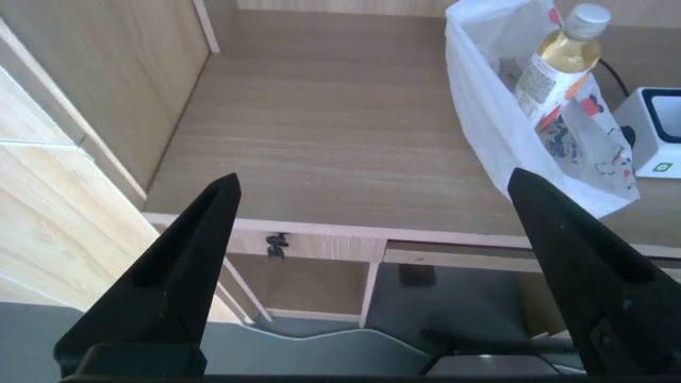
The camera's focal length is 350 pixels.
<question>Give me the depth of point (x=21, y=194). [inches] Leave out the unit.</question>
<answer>17.2</answer>
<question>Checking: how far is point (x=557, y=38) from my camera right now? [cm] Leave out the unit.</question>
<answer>40.0</answer>
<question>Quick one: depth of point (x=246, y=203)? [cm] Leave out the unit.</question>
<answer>44.0</answer>
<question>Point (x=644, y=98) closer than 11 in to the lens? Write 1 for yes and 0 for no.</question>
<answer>0</answer>
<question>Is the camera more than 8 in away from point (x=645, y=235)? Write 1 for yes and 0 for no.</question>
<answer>1</answer>
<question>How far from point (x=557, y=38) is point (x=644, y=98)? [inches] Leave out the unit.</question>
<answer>6.9</answer>
